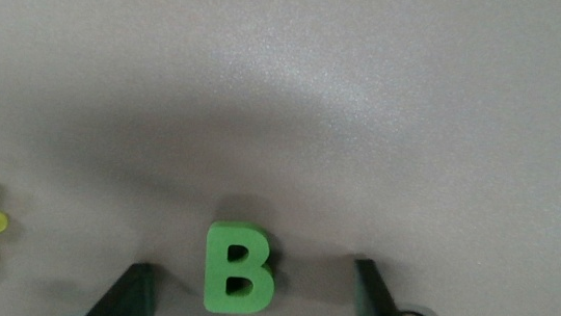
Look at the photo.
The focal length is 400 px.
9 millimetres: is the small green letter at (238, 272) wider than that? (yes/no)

Yes

